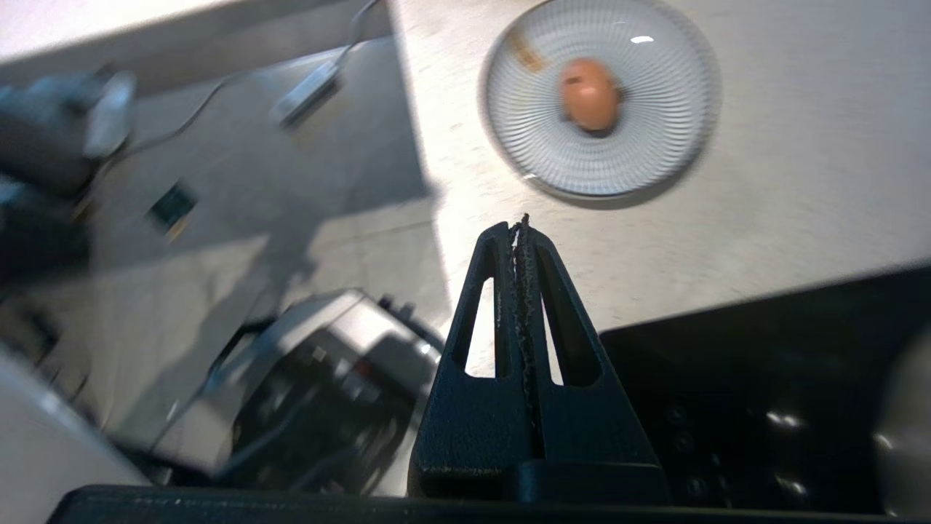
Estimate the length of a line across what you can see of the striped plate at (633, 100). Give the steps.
Actual span ~ 19.0 cm
Edges: (483, 100), (719, 100)
Span in the image = 719 - 483 = 236 px
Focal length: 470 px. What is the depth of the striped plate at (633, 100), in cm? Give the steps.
Depth = focal length * actual span / span in the image = 470 * 19.0 / 236 = 37.8 cm
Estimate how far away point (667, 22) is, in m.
0.382
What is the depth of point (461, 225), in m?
0.387
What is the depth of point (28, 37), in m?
0.453
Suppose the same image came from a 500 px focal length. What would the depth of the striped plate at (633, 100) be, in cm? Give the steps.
Depth = focal length * actual span / span in the image = 500 * 19.0 / 236 = 40.3 cm
